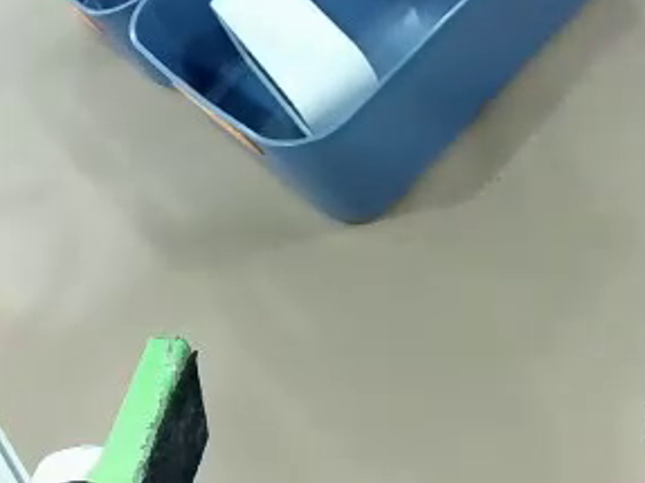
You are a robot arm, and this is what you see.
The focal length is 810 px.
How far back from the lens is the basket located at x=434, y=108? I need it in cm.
44.6
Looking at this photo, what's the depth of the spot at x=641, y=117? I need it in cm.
44.8
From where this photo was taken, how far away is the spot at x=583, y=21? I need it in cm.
49.7
